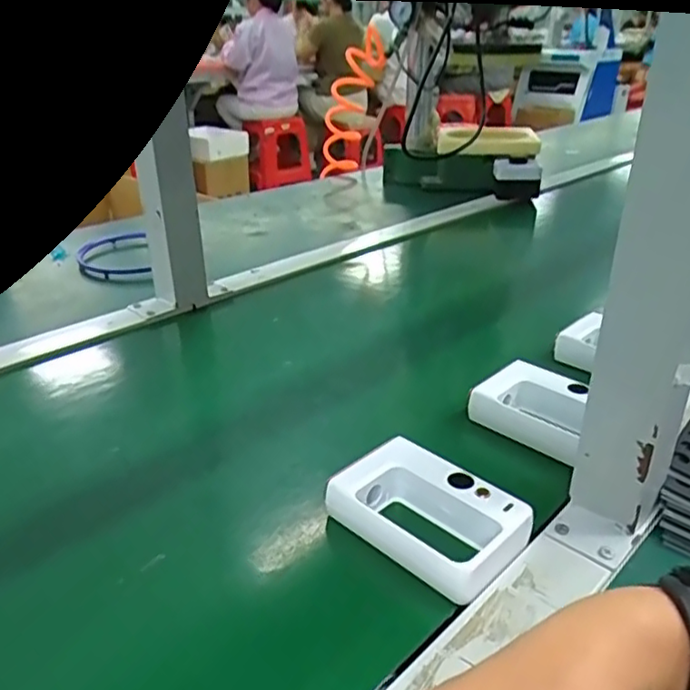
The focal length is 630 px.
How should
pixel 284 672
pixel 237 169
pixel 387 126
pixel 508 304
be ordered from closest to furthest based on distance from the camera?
pixel 284 672 < pixel 387 126 < pixel 508 304 < pixel 237 169

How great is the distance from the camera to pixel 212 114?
2210 millimetres

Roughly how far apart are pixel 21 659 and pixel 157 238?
336 mm

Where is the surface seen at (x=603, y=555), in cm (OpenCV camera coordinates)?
(13.4, 10.9, 32.4)

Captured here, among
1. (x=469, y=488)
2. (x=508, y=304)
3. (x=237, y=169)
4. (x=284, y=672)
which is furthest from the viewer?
(x=237, y=169)

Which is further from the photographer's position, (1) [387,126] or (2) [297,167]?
(2) [297,167]

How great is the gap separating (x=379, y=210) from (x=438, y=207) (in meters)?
0.091

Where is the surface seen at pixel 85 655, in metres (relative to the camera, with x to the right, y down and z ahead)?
(-0.175, 0.210, 0.424)

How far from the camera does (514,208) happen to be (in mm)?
869

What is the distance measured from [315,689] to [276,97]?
6.531 feet

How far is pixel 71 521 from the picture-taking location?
1.701 ft

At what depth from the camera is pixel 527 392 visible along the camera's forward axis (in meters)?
0.439

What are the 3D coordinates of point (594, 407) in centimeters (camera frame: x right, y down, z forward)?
(13.0, 3.2, 32.6)

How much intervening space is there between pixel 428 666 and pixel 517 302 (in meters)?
0.806

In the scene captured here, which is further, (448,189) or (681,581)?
(448,189)

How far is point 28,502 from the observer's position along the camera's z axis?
0.511 meters

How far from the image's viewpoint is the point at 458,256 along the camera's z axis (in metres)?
0.964

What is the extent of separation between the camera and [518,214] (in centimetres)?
87.4

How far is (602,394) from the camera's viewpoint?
1.077 feet

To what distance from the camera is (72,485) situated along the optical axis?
21.01 inches

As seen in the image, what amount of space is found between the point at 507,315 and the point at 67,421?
70.8 cm

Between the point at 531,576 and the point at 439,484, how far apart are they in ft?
0.213

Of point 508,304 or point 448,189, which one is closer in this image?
point 448,189
